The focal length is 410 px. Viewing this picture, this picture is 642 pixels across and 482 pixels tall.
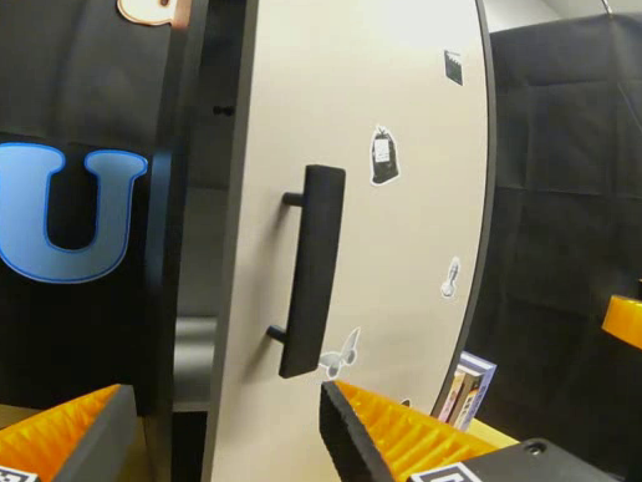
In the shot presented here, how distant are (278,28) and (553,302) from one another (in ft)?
3.97

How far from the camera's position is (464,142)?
42.8 cm

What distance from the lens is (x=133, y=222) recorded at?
73.1 centimetres

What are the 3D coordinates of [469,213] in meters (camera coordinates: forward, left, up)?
(0.454, -0.180, 0.032)

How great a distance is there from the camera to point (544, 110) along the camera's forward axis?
1102mm

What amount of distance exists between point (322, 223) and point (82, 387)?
2.516 ft

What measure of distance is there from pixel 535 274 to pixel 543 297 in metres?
0.09

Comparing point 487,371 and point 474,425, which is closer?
point 487,371

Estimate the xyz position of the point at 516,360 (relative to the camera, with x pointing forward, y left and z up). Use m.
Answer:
(1.160, -0.669, -0.451)

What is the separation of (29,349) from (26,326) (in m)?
0.06

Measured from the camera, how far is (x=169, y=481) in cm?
36.1

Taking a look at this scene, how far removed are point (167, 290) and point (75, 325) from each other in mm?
539

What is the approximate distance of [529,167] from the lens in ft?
3.84

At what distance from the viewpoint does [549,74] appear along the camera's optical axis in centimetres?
105.7

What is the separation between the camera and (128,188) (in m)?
0.72

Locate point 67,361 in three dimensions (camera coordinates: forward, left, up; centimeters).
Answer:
(68.0, 50.9, -31.0)

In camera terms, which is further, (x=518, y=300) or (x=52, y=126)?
(x=518, y=300)

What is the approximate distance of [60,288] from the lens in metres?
0.66

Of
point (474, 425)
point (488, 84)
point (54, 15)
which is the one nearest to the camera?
point (488, 84)

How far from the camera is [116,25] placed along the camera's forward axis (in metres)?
0.64

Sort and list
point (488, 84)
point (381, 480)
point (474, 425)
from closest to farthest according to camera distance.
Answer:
point (381, 480), point (488, 84), point (474, 425)

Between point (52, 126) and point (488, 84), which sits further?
point (52, 126)

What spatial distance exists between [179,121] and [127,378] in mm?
725
